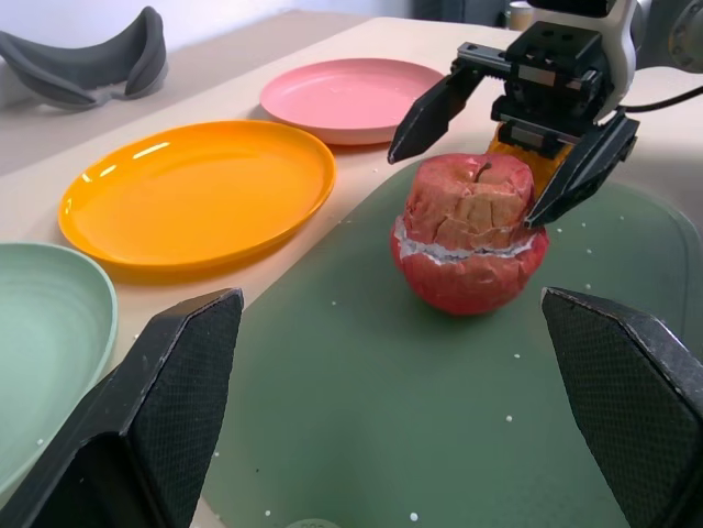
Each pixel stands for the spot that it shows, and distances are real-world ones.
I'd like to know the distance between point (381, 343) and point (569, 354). Approx. 5.2 inches.
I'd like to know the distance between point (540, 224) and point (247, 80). Approx. 18.4 inches.
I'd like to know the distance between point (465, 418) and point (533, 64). Approx. 6.8 inches.
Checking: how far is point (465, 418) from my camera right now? Approx. 7.2 inches.
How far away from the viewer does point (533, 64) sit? Approx. 8.4 inches.
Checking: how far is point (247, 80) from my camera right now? Approx. 21.4 inches.
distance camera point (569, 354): Approx. 3.5 inches.
